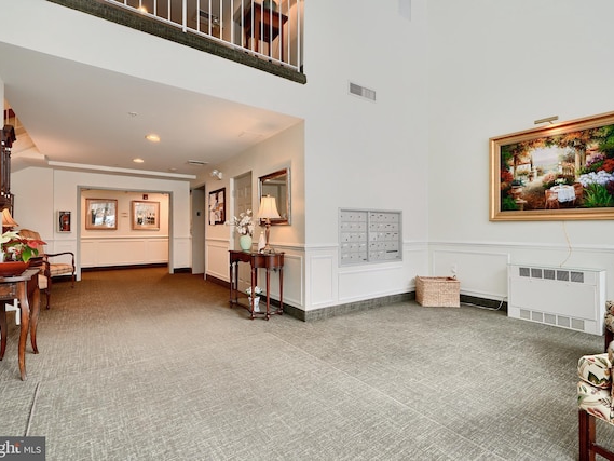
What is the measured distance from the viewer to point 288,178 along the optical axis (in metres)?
4.26

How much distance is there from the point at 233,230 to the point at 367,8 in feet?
14.0

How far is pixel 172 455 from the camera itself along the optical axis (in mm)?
1616

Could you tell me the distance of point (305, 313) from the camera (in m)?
3.96

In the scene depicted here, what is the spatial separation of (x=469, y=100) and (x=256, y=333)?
4.56m

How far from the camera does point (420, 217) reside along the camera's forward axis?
5261mm

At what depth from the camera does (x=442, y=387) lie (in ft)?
7.42

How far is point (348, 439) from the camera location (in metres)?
1.71

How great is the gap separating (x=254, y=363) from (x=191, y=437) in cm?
99

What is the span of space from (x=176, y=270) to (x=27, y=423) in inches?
272

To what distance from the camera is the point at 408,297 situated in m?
5.06

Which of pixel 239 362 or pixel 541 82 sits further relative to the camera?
pixel 541 82

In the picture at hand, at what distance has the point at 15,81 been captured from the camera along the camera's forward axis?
3.07 meters

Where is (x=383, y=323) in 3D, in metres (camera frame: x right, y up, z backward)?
(0.95, -1.14, -3.85)

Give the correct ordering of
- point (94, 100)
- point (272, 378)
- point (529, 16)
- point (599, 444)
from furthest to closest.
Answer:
point (529, 16) > point (94, 100) > point (272, 378) > point (599, 444)

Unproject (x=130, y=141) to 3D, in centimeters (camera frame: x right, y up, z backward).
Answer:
(-278, 139, -505)

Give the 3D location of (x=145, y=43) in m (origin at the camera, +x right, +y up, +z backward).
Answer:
(-1.50, 1.74, -2.98)

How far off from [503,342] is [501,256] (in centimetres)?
169

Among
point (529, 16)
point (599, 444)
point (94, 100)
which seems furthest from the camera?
point (529, 16)

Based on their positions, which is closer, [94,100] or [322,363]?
[322,363]

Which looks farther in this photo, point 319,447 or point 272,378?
point 272,378

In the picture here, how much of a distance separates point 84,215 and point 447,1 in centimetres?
1001

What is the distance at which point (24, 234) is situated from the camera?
5832 millimetres
